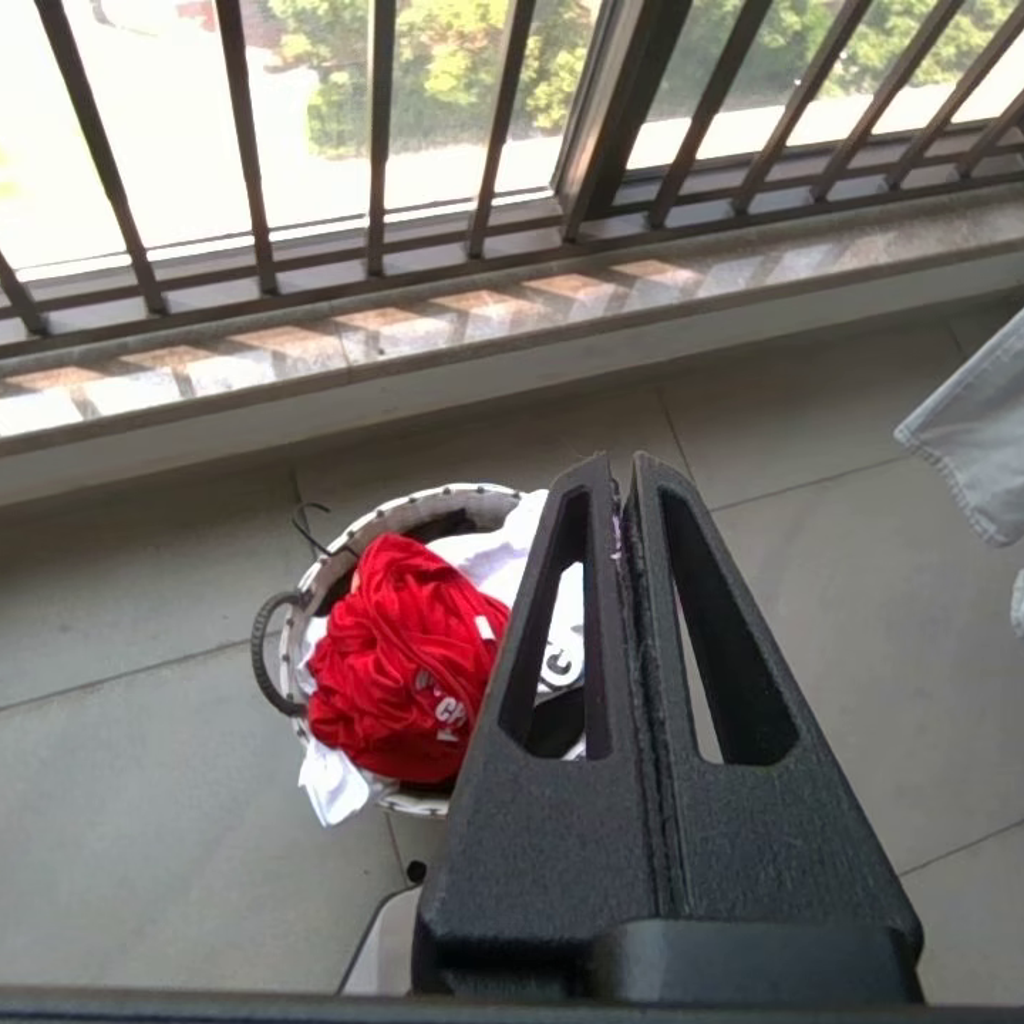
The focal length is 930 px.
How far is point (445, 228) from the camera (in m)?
1.164
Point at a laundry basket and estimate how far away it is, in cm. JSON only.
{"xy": [451, 509], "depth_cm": 110.1}
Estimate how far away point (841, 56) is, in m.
1.072
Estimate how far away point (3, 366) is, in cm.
107.8
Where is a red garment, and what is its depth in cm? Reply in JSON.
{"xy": [400, 663], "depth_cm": 91.2}
